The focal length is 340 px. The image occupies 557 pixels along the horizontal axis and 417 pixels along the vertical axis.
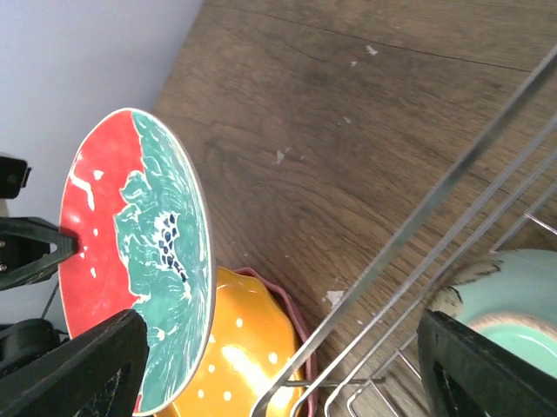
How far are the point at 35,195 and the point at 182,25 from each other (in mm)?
426

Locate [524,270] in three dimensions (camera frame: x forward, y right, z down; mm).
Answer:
(165, 122, 31)

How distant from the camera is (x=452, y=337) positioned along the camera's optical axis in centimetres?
7.5

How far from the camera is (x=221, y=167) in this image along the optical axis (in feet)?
1.46

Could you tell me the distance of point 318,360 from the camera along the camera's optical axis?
297mm

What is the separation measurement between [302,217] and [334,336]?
11.5cm

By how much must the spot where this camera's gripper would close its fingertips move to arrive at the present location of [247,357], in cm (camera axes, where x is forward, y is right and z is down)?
(22.3, -2.9, 10.6)

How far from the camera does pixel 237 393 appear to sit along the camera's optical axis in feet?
1.03

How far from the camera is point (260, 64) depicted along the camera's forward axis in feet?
1.43

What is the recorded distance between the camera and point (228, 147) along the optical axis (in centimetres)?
44.3

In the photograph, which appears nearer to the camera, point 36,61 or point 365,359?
point 365,359

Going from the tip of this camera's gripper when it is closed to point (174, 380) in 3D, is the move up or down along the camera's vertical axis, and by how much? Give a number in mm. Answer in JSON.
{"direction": "down", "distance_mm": 70}

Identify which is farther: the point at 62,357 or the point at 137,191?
the point at 137,191

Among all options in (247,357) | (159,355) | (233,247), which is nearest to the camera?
(159,355)

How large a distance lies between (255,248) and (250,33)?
0.978 feet

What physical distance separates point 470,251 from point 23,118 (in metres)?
0.68

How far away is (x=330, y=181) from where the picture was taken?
1.074ft

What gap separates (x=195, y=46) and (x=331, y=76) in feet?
1.01

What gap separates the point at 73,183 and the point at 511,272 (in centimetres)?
32.5

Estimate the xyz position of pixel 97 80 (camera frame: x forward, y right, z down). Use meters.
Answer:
(0.597, -0.319, -0.228)

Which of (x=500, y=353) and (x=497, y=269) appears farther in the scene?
(x=497, y=269)

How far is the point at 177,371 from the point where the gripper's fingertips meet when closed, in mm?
139

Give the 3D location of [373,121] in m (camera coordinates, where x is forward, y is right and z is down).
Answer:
(0.308, 0.088, -0.080)

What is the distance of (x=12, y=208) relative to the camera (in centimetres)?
62.7

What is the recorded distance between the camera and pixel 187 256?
214 millimetres

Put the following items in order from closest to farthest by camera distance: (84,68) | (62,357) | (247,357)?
(62,357), (247,357), (84,68)

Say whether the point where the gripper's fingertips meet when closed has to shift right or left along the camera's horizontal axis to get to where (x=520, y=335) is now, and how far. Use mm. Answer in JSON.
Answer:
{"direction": "right", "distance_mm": 100}
